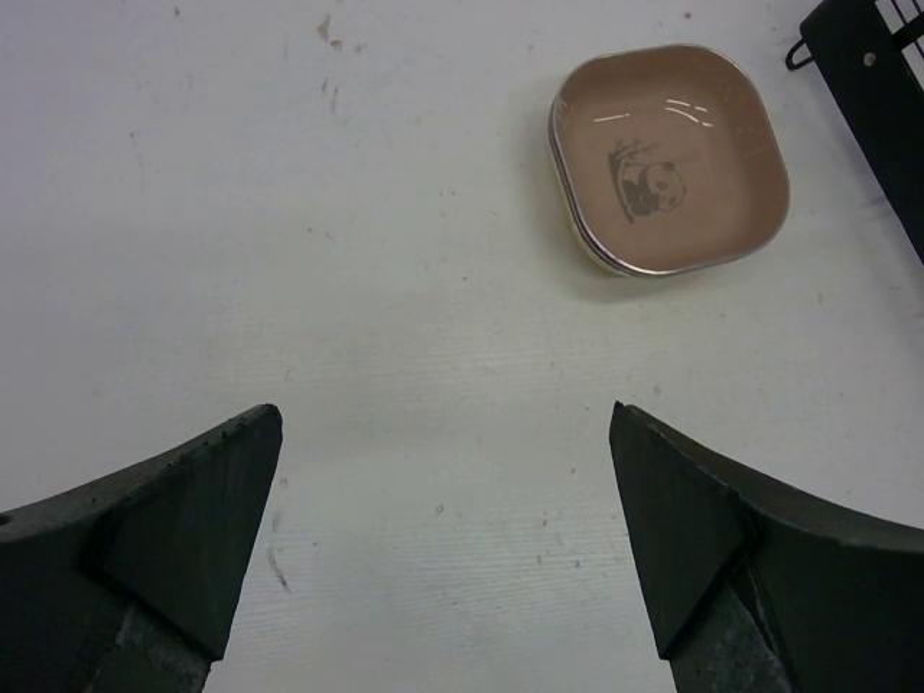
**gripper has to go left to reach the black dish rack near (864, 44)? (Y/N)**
N

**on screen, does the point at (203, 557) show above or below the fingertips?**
The point at (203, 557) appears below the fingertips in the picture.

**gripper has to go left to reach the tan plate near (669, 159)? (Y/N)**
N

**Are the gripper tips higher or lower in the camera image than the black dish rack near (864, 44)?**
The gripper tips are lower in the camera image.

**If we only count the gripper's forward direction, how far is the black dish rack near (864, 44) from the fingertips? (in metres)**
That'd be 0.315 metres.

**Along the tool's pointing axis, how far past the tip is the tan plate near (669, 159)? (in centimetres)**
27.4 centimetres ahead.

